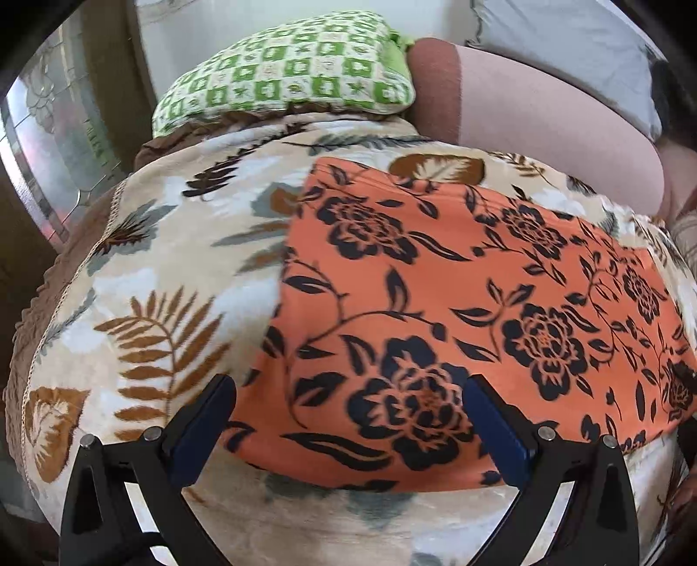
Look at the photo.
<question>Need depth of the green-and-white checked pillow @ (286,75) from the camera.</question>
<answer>29.9 cm, roughly.</answer>
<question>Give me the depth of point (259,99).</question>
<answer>I'd estimate 32.4 cm.</answer>
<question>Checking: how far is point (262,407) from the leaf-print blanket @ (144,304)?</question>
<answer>It comes to 16.3 cm.</answer>
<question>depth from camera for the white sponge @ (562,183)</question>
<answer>I can't find the white sponge in this picture.</answer>
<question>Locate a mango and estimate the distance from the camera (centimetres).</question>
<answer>I'd need a view that shows the mango, and this one doesn't.</answer>
